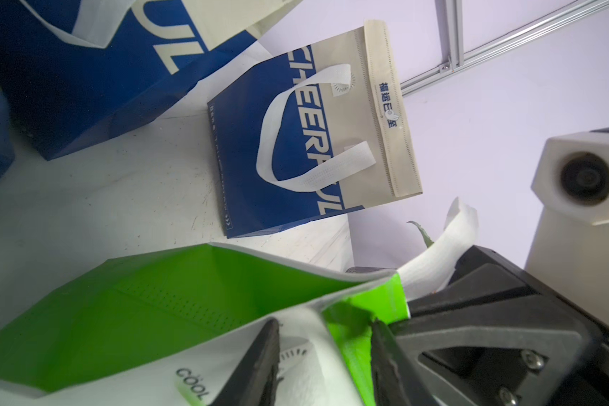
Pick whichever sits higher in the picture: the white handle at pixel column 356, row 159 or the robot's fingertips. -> The white handle at pixel column 356, row 159.
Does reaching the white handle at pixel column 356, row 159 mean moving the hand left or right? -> Right.
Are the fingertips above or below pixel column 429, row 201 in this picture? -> Below.
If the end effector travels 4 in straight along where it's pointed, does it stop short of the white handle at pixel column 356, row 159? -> Yes.
